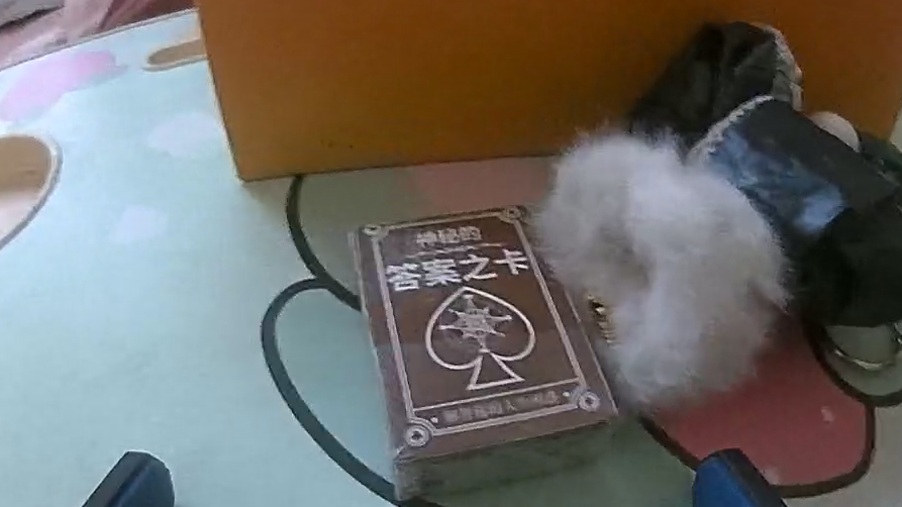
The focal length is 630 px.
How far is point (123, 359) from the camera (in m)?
0.130
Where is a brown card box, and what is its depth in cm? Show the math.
Position in the image: (486, 356)
Edge pixels: (379, 363), (583, 324)
Apparent size = sqrt((583 - 379)^2 + (363 - 324)^2) = 208 px
True size: about 3.7 cm
Depth = focal length * true size / apparent size = 630 * 3.7 / 208 = 11.2 cm
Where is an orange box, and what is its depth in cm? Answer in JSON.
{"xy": [503, 9], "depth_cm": 14.2}
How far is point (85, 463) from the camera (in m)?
0.112
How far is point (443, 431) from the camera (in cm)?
9.9
